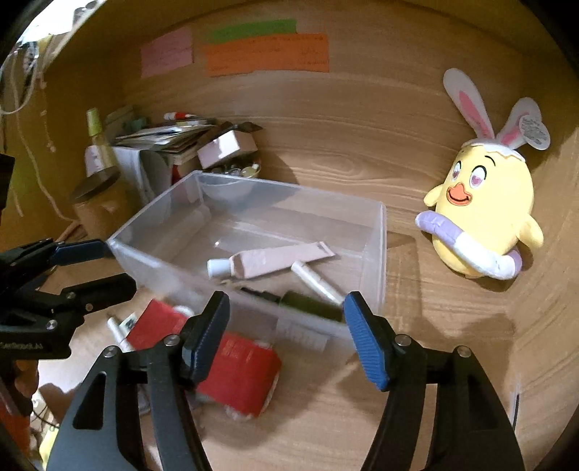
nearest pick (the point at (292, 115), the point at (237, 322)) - the point at (237, 322)
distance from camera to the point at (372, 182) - 34.0 cm
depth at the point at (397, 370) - 6.1 cm
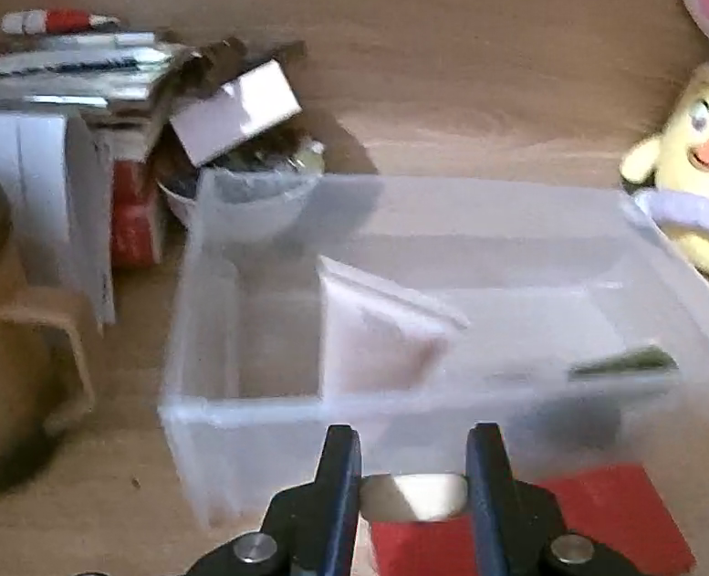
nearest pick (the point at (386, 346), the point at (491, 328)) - the point at (386, 346)
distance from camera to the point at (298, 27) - 35.7 cm
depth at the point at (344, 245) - 32.7 cm
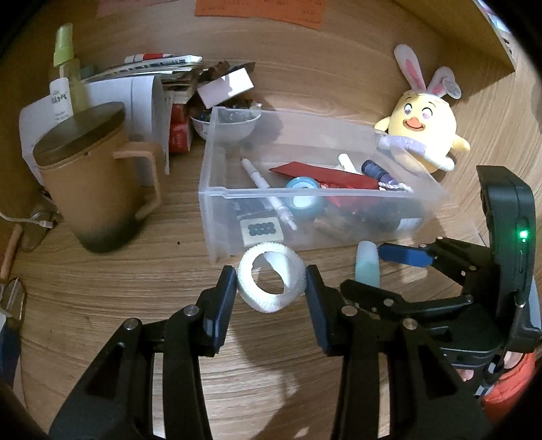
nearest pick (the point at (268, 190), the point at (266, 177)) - the point at (268, 190)
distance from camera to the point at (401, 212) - 17.3 cm
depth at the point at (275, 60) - 27.4 cm
